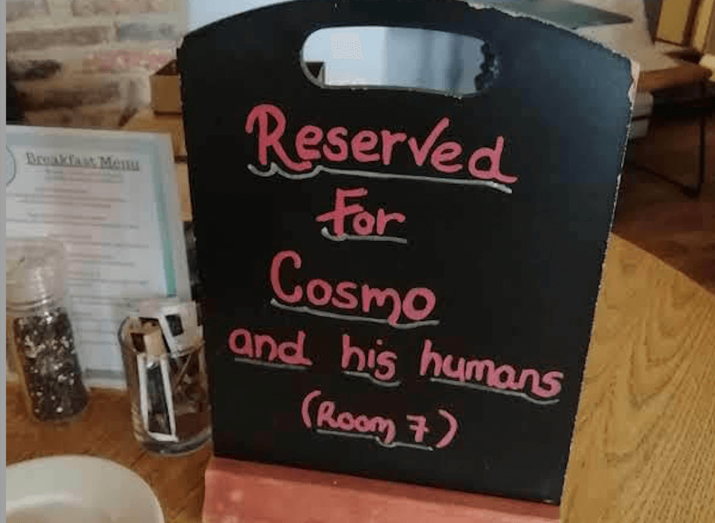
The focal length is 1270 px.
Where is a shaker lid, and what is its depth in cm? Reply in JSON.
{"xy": [33, 269], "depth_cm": 88.6}
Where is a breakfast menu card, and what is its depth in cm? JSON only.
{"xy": [99, 224], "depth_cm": 91.4}
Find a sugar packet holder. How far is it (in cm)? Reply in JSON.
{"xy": [154, 359], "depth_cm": 88.1}
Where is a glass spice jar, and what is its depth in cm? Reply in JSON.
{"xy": [42, 330], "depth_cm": 91.7}
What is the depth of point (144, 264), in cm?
92.5
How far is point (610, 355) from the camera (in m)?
1.037
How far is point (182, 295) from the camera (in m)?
0.934
